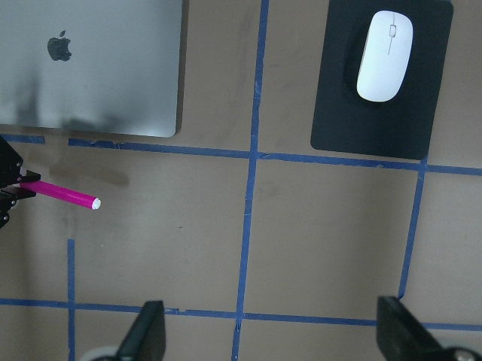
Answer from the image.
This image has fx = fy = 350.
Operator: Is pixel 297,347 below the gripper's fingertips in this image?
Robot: Yes.
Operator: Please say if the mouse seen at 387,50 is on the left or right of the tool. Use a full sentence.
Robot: The side of the gripper that the mouse seen at 387,50 is on is the right.
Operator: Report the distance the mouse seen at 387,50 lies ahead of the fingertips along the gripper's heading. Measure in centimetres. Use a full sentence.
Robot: The gripper's remaining advance to be level with the mouse seen at 387,50 is 29.4 centimetres.
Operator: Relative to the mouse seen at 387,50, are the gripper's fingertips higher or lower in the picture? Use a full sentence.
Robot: In the picture, the gripper's fingertips appear lower than the mouse seen at 387,50.
